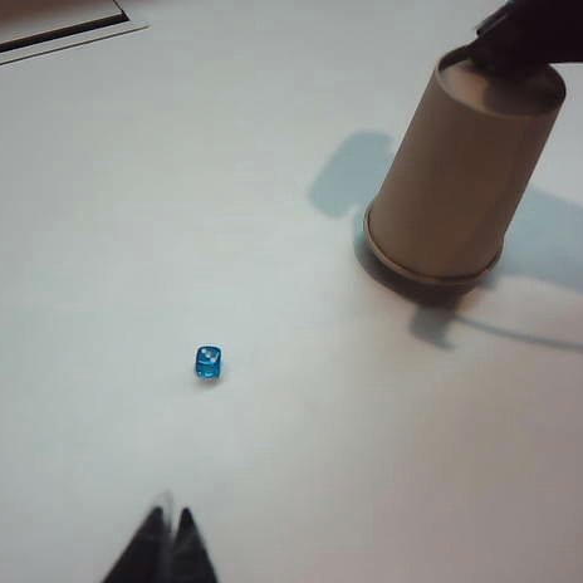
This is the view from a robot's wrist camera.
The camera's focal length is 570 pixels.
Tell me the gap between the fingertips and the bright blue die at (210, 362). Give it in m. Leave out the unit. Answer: 0.173
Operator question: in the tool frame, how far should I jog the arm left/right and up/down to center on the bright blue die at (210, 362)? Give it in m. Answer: right 0.001; down 0.075
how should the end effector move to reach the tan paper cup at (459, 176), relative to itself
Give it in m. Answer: right 0.111; up 0.005; forward 0.185
